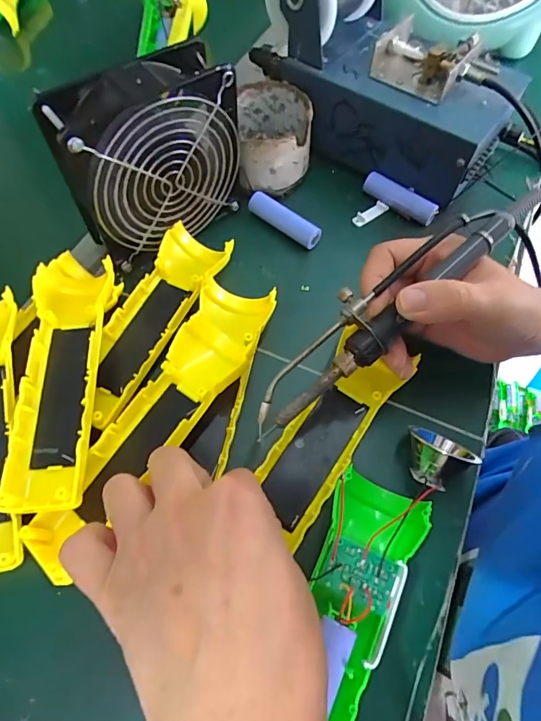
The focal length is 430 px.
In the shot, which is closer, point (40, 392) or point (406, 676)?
point (406, 676)

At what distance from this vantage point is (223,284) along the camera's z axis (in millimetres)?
328

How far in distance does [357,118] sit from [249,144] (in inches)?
3.78

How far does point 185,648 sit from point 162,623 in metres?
0.014

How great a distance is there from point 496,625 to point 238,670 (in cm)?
11.5

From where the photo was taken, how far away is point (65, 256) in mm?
307

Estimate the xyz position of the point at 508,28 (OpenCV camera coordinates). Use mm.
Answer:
(257, -358, 459)

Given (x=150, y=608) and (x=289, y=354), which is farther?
(x=289, y=354)

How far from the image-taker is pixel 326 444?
0.367 metres

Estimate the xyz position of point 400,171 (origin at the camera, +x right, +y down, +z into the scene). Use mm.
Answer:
(112, -163, 366)

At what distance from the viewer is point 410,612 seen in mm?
233

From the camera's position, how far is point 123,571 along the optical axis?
168mm

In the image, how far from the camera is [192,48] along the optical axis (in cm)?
27.4

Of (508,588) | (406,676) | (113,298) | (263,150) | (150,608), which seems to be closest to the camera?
(150,608)

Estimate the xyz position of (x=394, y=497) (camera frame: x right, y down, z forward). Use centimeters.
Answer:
(7.4, 8.2, 25.4)

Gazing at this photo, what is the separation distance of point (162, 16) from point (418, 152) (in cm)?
33.0

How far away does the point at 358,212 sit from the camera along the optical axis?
1.187 feet

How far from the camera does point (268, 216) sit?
1.163 ft

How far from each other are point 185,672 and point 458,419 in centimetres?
22.3

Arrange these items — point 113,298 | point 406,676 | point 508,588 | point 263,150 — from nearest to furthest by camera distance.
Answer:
point 508,588
point 406,676
point 113,298
point 263,150

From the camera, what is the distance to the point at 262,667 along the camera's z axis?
0.439ft

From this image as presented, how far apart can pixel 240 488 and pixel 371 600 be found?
0.098 meters

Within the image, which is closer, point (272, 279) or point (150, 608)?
point (150, 608)
